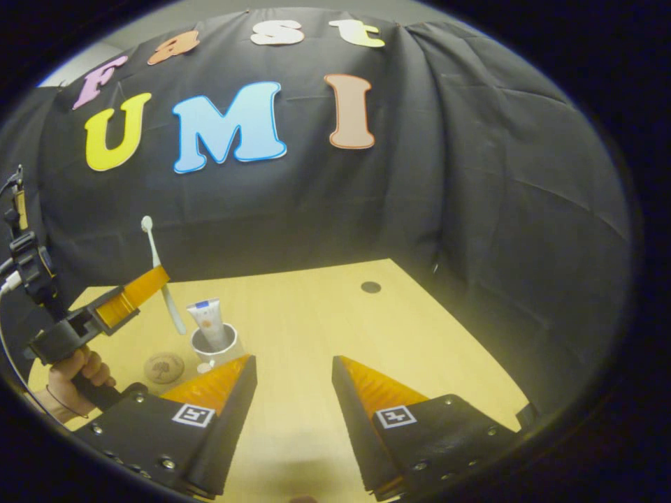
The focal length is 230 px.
Range to the spot at (x=294, y=400)? In centimetres, please. Number only.
Answer: 26.6
Range to the spot at (x=374, y=117)? In centimetres, please. Number only.
Answer: 57.8
Range to the spot at (x=346, y=314)? In centimetres, please. Number only.
Answer: 46.9
Range to the spot at (x=356, y=300)? In centimetres, please. Number only.
Answer: 51.7
Range to the spot at (x=337, y=368)? In centimetres, please. Number only.
Answer: 12.6
Range to the spot at (x=263, y=221)? In centimetres, please. Number only.
Answer: 63.5
